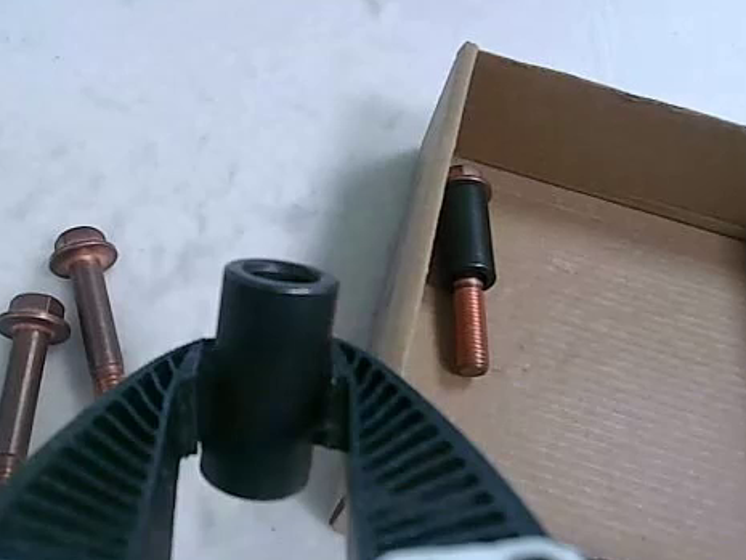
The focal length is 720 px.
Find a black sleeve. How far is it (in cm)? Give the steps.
Pixel: (273, 329)
Edges: (265, 501), (267, 259)
Size in the image = √((267 - 265)² + (501 - 259)²) = 242 px
Physical size ≈ 4.2 cm
Depth = focal length × physical size / size in the image = 720 × 4.2 / 242 = 12.5 cm
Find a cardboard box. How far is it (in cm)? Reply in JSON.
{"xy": [604, 167], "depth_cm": 26.0}
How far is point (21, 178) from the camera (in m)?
0.252
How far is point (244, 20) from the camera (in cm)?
31.6
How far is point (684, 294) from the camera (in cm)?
26.2
